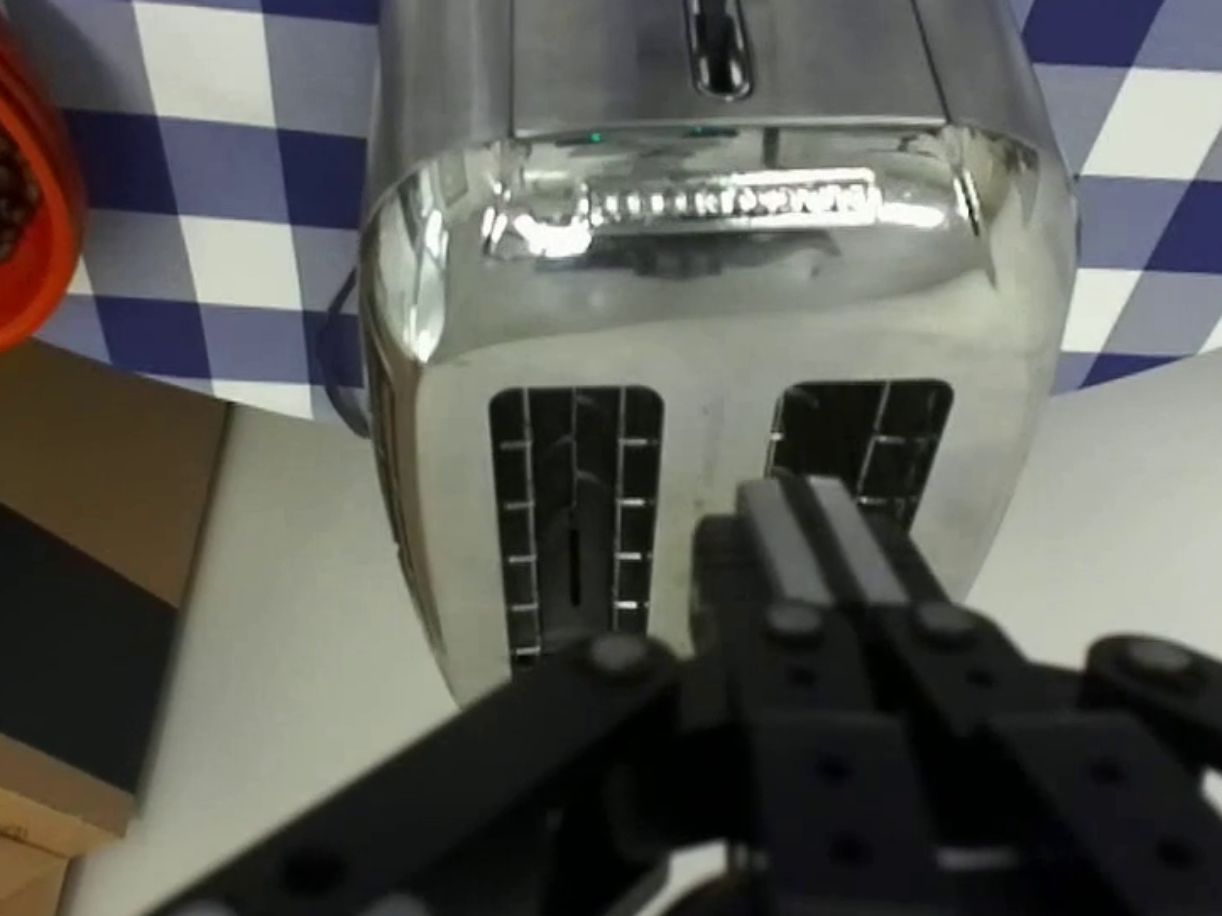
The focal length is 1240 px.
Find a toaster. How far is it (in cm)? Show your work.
Pixel: (720, 242)
Opposite edges: (359, 259), (1074, 259)
Apparent size = 1074 - 359 = 715 px
Actual size ~ 13.9 cm
Depth = focal length * actual size / apparent size = 1240 * 13.9 / 715 = 24.1 cm
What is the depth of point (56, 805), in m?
0.79
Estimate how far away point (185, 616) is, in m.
0.93
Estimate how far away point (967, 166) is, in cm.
22.8
